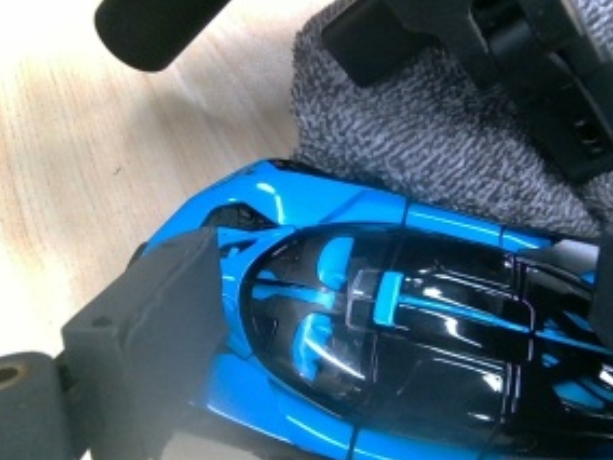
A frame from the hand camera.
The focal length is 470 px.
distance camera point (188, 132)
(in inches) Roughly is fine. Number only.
6

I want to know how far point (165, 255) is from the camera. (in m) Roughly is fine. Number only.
0.08

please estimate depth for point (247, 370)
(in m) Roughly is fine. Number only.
0.10

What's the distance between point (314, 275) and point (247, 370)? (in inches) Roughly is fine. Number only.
1

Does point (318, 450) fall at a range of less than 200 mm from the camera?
Yes.

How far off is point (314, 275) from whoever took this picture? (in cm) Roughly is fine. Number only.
11

